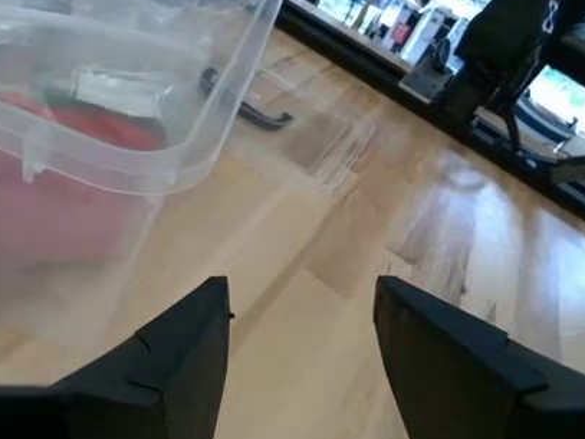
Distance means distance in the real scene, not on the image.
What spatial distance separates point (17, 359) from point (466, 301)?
0.349m

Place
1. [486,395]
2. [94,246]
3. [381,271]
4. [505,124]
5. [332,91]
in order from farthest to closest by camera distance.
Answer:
[505,124] > [332,91] > [381,271] > [94,246] > [486,395]

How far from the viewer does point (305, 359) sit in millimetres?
306

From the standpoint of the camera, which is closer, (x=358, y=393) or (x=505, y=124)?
(x=358, y=393)

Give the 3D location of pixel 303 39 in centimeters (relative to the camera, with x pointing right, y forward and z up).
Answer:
(1.5, 68.3, 26.3)

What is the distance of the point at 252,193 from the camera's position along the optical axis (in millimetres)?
398

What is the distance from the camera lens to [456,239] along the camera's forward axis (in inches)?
18.92

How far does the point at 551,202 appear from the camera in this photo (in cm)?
64.3

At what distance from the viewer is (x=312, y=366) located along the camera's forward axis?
0.304 metres

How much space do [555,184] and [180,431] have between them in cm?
68.4

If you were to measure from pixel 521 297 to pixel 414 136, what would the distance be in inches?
9.72

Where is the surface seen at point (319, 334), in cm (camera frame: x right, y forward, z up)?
(1.8, 32.5, -7.9)

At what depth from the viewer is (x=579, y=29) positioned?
0.910 m

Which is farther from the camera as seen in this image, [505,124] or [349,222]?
[505,124]

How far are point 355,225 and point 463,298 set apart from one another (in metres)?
0.112

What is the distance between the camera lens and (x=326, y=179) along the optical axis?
462mm

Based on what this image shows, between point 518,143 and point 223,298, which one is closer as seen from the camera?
point 223,298

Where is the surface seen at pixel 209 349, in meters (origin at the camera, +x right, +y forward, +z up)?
(-0.015, 0.082, -0.023)

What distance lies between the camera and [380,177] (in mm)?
506

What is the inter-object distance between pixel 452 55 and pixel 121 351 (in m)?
0.679

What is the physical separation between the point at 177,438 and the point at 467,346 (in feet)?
0.147

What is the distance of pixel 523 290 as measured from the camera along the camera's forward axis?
469 millimetres

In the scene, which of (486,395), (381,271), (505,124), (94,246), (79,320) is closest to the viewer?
(486,395)
